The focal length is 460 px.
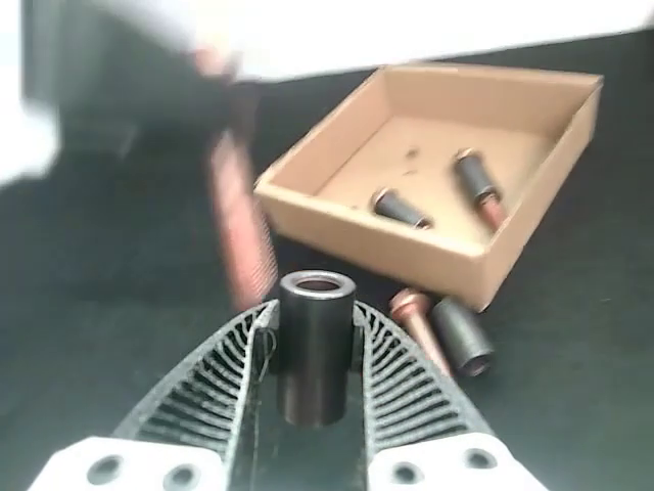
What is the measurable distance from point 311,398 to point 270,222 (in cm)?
19.3

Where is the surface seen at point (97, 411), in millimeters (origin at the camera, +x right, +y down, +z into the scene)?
(-125, 97, 260)

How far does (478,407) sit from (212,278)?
0.610 ft

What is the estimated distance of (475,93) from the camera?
31.5cm

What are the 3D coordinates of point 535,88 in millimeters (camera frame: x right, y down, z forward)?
(132, -92, 289)

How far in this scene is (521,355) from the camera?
209mm

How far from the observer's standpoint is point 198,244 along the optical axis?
1.133 ft

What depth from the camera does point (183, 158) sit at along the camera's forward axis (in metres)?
0.45

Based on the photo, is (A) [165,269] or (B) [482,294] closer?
(B) [482,294]

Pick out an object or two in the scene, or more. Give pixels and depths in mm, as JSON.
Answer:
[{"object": "black sleeve", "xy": [316, 358], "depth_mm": 115}]

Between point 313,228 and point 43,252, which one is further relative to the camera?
point 43,252

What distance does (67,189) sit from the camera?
1.560 feet

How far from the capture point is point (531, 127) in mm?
306

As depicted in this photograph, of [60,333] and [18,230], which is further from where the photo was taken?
[18,230]

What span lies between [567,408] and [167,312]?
0.23 m

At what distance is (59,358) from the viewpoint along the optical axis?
0.30m

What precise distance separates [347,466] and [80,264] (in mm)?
277

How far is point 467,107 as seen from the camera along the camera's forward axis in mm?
325
